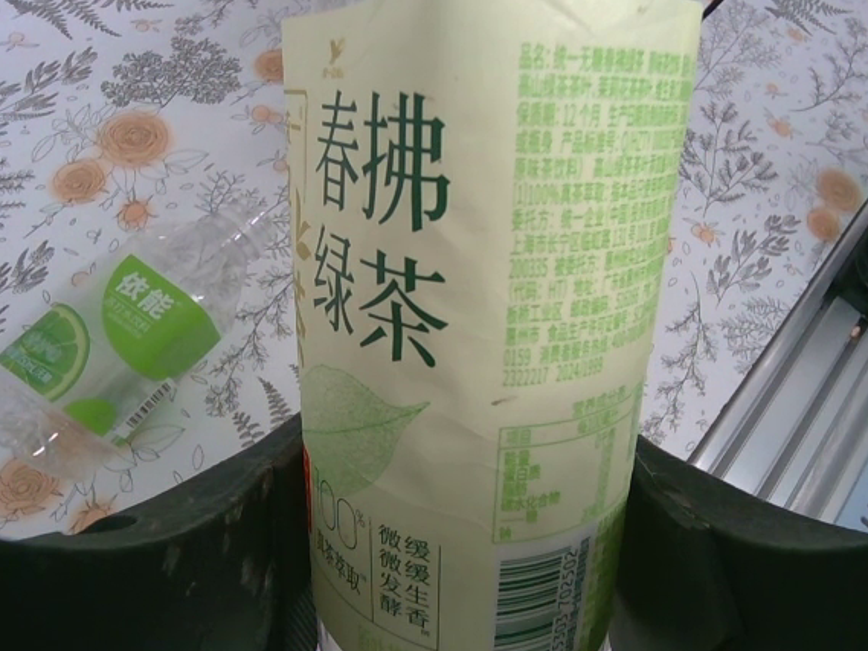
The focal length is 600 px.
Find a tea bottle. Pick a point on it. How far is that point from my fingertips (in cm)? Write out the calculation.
Where the fingertips would meet: at (459, 412), depth ≈ 14.9 cm
Tea bottle: at (484, 336), depth ≈ 7.0 cm
Ahead = object depth - fingertip depth = 7.0 - 14.9 = -7.9 cm
Right of the fingertips ≈ 0.2 cm
Down from the fingertips ≈ -1.9 cm
Straight-line distance = √(ahead² + right² + down²) = √((-7.9)² + 0.2² + (-1.9)²) = 8.1 cm
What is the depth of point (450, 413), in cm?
7.3
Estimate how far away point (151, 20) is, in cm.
39.9
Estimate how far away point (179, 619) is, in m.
0.066
